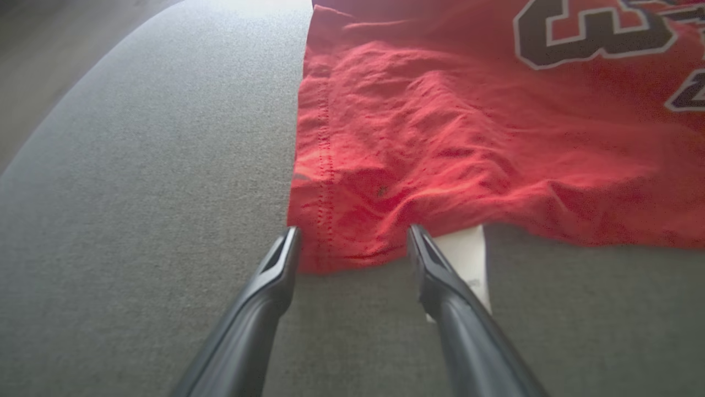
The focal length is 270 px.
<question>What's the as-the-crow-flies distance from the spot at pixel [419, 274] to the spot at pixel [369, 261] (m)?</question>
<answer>approximately 0.025 meters</answer>
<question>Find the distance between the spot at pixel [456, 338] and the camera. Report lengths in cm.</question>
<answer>approximately 6.5 centimeters</answer>
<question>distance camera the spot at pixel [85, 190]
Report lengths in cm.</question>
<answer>approximately 14.0 centimeters</answer>
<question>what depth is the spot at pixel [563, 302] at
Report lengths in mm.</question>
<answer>approximately 98 millimeters</answer>
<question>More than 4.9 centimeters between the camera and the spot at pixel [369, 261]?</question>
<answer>yes</answer>
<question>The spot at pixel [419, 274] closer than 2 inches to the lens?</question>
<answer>no</answer>
